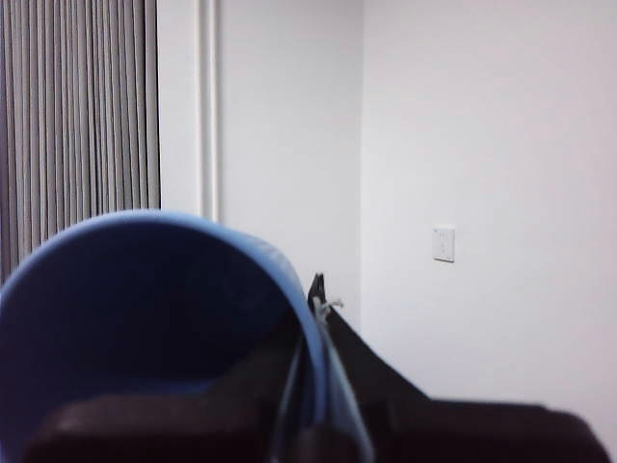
Q: How much farther into the scene does the point at (295, 152) lie than the darker cup @ (115, 318)?
A: 1.32 m
Q: Compare the depth of the point at (462, 174) and the point at (132, 99); which is closer to the camera?
A: The point at (462, 174)
Q: Where along the depth axis is the point at (137, 71), counting from the camera?
A: 1.54 m
Q: What's the depth to the point at (364, 241)?
A: 1.52 m
Q: What's the z-distance of the point at (254, 121) from the camera?
A: 1.43 m
Q: From this vantage point, how far off is the point at (252, 117)?
A: 1.43 m
